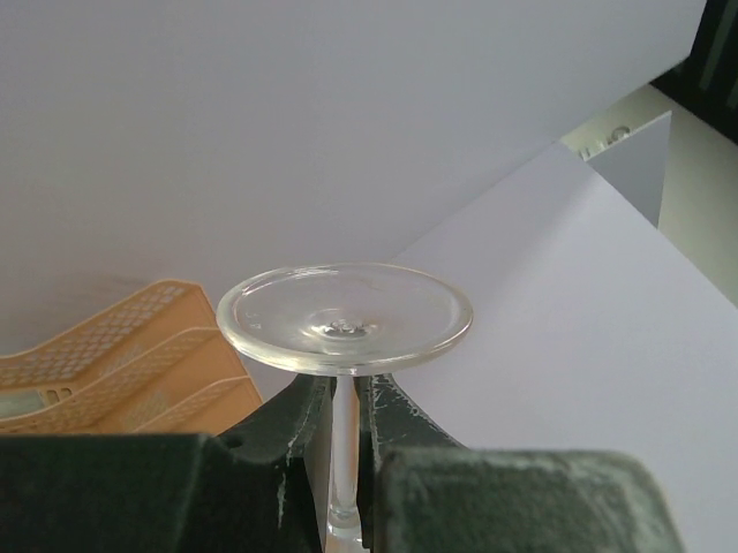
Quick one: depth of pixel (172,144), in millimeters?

528 millimeters

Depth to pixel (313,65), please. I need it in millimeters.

529 millimeters

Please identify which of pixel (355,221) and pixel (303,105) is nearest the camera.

Pixel (303,105)

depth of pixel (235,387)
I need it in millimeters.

632 millimeters

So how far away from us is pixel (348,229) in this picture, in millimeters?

790 millimeters

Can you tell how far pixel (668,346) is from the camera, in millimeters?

685 millimeters

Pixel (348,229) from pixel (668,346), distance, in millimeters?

544 millimeters

